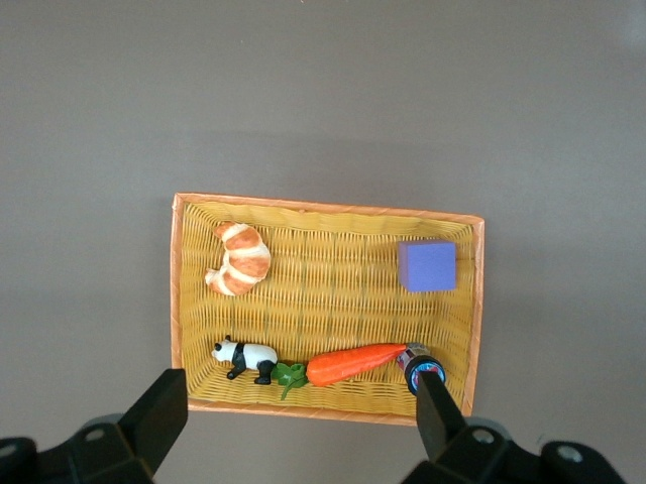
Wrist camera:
How far back from the lens is the surface at (116, 157)?
545 mm
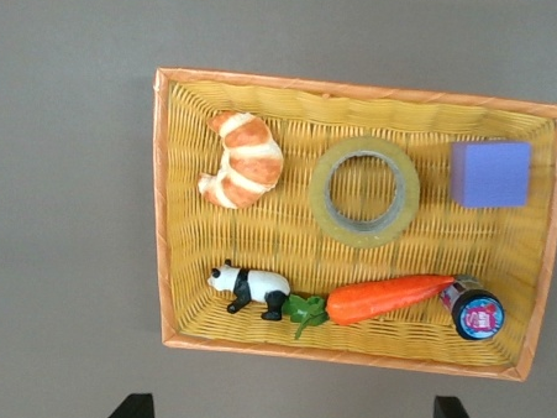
How far back from the lens is the surface at (452, 236)?
516 mm
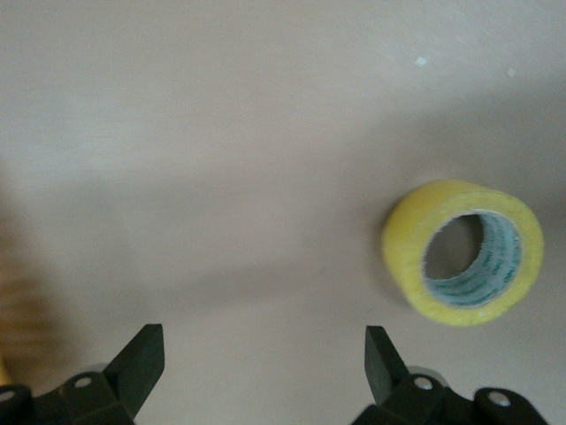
How far back from the lens is the surface at (222, 293)?
313 mm
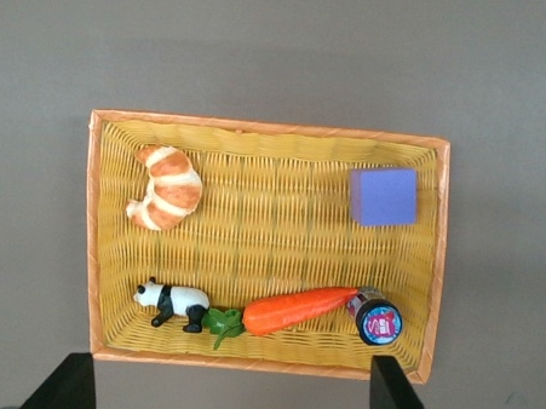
How far back from the lens is the surface at (190, 36)?
556 mm
